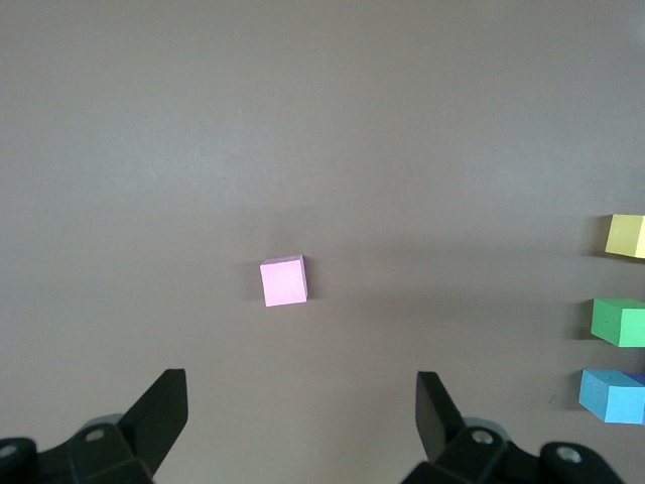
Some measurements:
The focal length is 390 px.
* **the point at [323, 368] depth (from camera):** 64 cm
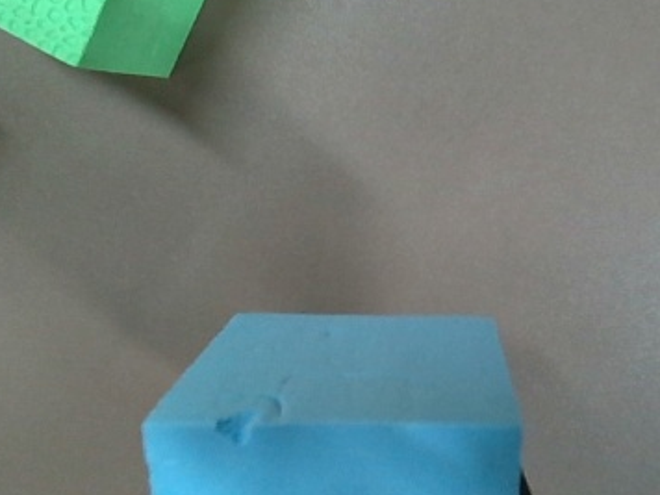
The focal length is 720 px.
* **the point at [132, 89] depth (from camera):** 23 cm
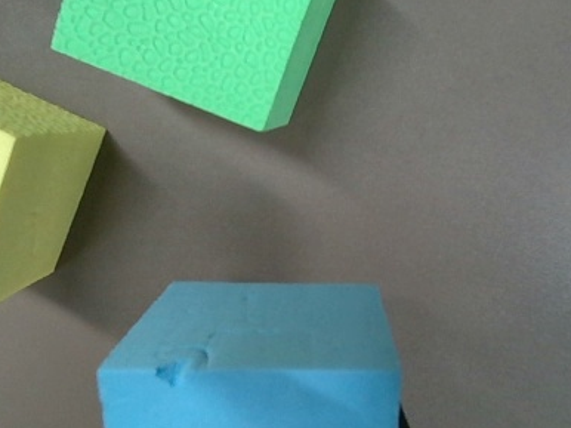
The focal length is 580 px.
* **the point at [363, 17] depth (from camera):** 20 cm
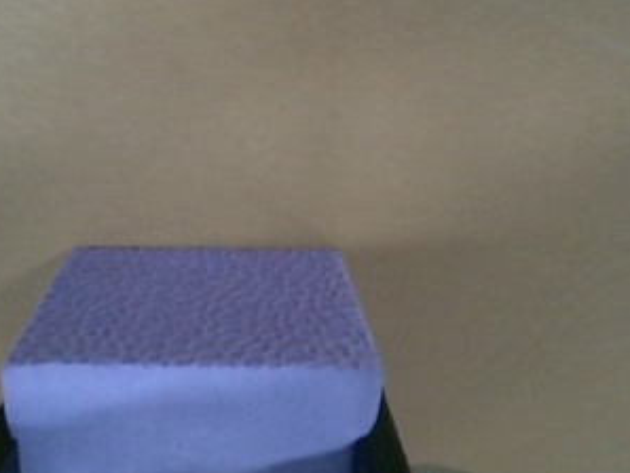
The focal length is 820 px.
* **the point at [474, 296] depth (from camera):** 19 cm
